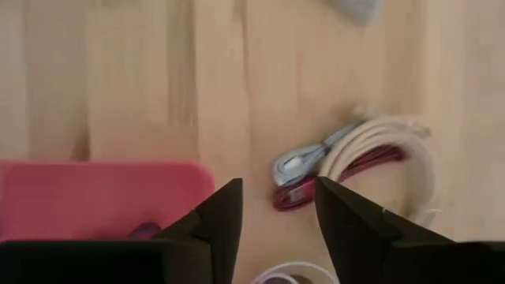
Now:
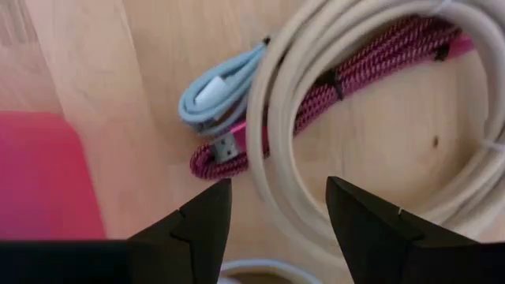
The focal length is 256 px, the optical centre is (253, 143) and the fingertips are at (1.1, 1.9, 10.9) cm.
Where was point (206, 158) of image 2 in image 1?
[283, 199]
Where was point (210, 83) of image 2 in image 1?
[293, 159]
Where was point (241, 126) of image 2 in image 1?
[307, 183]
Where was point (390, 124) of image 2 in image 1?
[374, 191]
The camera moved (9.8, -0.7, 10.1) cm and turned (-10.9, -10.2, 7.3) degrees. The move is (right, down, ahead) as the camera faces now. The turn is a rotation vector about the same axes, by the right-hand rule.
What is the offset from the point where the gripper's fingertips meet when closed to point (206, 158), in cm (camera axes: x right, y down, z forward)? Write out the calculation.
In image 1: (283, 199)
Lens distortion: small
With the camera's turn undone = (283, 199) rotated by (10.9, 10.2, -7.3) degrees = (333, 143)
Parallax in x = 333 - 206 = 127 px
Pixels from centre = 333 - 253 = 80 px
Depth = (focal length · move right - pixels from centre · move ahead) / parallax = (256 · 9.8 - 80 · 10.1) / 127 = (2508.8 - 808) / 127 = 1700.8 / 127 = 13.4 cm
Right of the camera = (x - centre x) · depth / focal length = (206 - 253) · 13.4 / 256 = -2.5 cm
Down from the camera = (y - centre y) · depth / focal length = (158 - 143) · 13.4 / 256 = 0.8 cm
From the fingertips = (right, down, depth) - fingertips = (-2.5, 0.8, 13.4) - (1.1, 1.9, 10.9) = (-3.6, -1.1, 2.5) cm
Would the fingertips close on that exact spot? no
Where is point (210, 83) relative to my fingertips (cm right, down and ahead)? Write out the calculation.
In image 1: (293, 159)
Lens distortion: small
With the camera's turn undone = (293, 159) rotated by (10.9, 10.2, -7.3) degrees = (341, 101)
Parallax in x = 341 - 210 = 131 px
Pixels from centre = 341 - 253 = 88 px
Depth = (focal length · move right - pixels from centre · move ahead) / parallax = (256 · 9.8 - 88 · 10.1) / 131 = (2508.8 - 888.8) / 131 = 1620 / 131 = 12.4 cm
Right of the camera = (x - centre x) · depth / focal length = (210 - 253) · 12.4 / 256 = -2.1 cm
Down from the camera = (y - centre y) · depth / focal length = (83 - 143) · 12.4 / 256 = -2.9 cm
From the fingertips = (right, down, depth) - fingertips = (-2.1, -2.9, 12.4) - (1.1, 1.9, 10.9) = (-3.2, -4.8, 1.5) cm
Would the fingertips close on that exact spot? no
